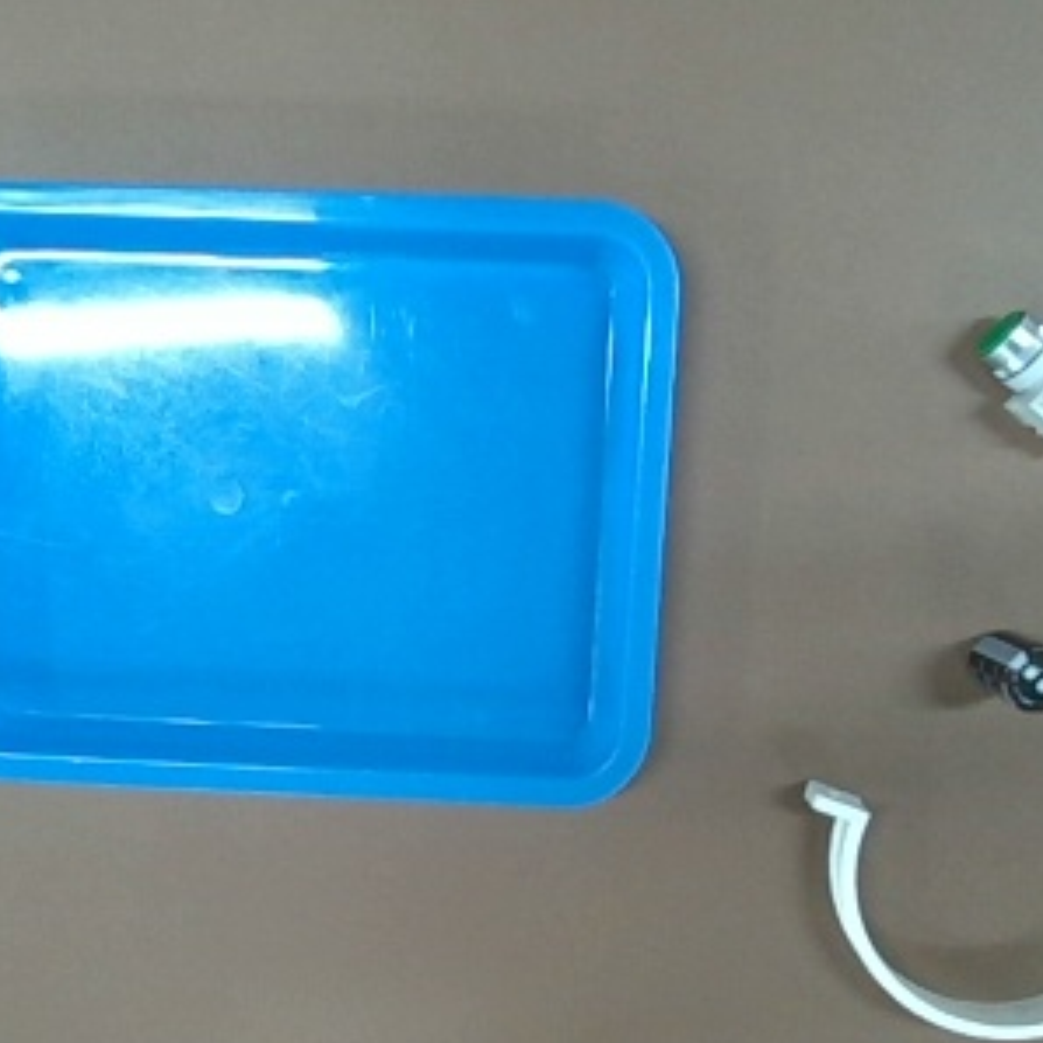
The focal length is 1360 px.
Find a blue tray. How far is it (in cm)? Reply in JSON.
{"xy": [285, 477], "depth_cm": 62.1}
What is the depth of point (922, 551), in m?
0.618
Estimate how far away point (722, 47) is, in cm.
58.5
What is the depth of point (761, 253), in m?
0.599
